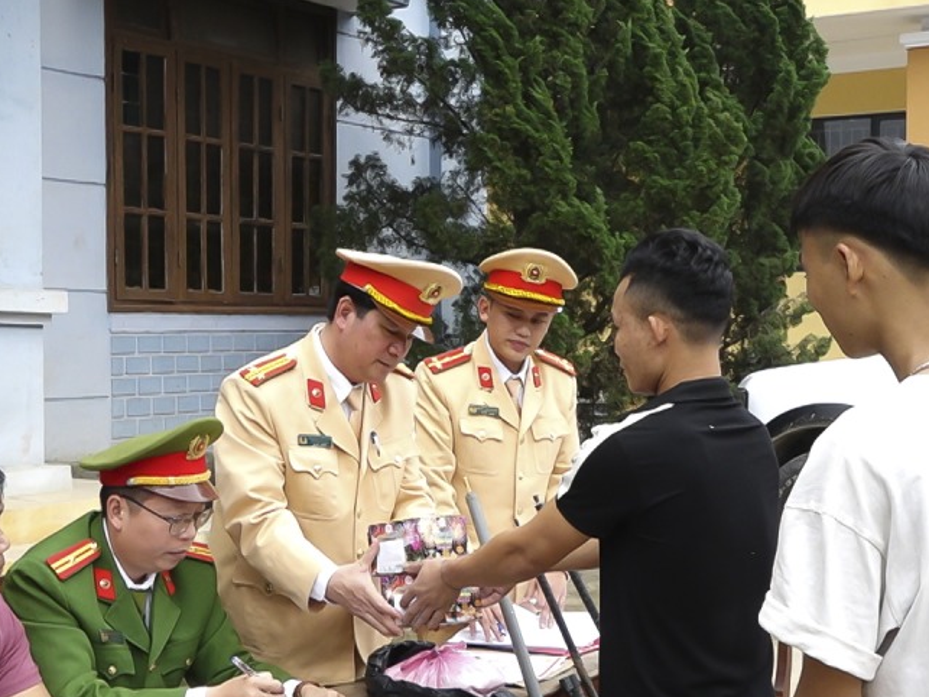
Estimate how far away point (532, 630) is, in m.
3.537
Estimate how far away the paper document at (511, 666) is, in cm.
331.1
